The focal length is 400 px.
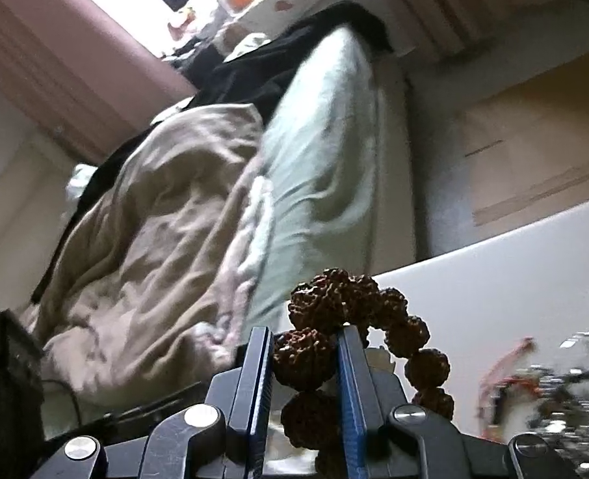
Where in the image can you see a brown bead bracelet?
(347, 304)

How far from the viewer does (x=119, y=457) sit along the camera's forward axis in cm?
6.9

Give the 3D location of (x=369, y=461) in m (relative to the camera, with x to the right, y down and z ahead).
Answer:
(0.014, 0.042, 0.067)

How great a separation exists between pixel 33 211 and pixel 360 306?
2.41m

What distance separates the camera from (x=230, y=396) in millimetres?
87

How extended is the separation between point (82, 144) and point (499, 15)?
225.6 cm

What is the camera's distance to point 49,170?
6.877ft

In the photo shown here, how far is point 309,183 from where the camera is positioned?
2.008 ft

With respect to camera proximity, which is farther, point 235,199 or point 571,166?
point 571,166

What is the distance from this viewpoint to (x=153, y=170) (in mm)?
696

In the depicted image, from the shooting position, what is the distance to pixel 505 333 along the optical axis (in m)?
0.24

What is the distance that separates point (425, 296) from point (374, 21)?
1121mm

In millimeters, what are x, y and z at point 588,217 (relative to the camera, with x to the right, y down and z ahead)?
(214, -16, 235)

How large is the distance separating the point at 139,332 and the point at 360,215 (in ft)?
1.30

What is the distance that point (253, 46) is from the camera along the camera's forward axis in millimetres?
1335

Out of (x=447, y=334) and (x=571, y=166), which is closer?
(x=447, y=334)

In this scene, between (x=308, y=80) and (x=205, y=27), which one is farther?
(x=205, y=27)

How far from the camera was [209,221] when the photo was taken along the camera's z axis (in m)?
0.61
